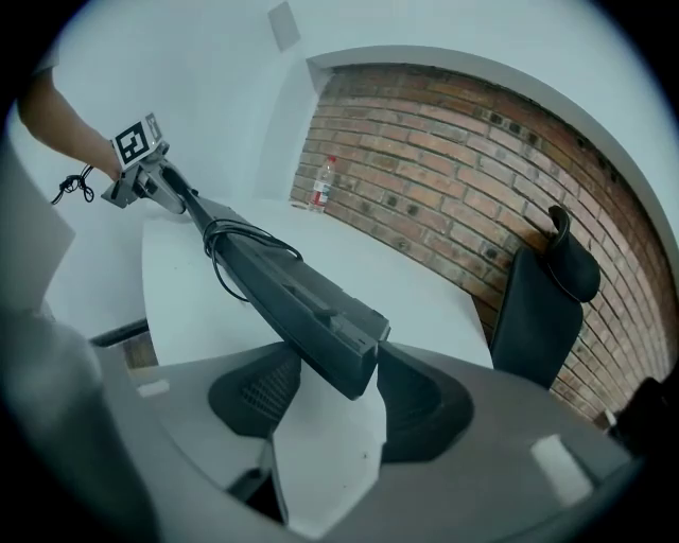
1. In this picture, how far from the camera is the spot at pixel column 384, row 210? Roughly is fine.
about 21 inches
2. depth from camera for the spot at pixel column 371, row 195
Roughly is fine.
about 22 inches
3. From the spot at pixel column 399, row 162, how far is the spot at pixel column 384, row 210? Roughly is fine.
about 7 inches
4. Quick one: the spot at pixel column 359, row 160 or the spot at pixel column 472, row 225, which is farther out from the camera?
the spot at pixel column 359, row 160
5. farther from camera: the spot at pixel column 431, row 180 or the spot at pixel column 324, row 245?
the spot at pixel column 431, row 180
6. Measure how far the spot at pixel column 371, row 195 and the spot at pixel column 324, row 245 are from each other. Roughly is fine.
about 13 inches
